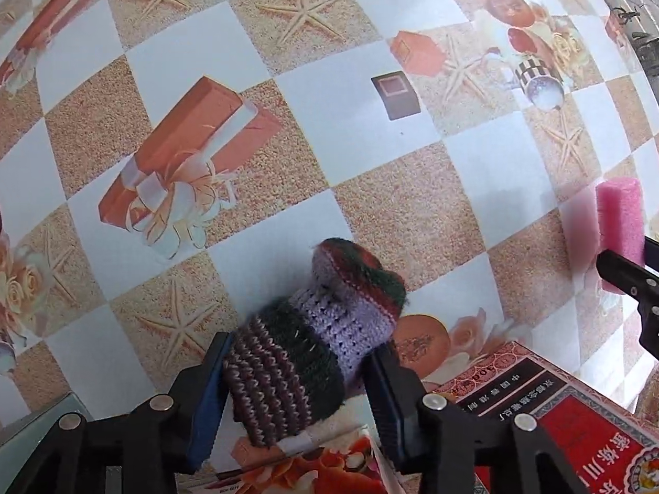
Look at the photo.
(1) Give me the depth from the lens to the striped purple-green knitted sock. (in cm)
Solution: Approx. 9.5 cm.
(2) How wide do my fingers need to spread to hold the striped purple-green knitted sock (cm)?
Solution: Approx. 3.7 cm.
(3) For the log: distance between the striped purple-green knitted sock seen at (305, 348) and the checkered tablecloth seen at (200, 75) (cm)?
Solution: Approx. 13.9 cm.
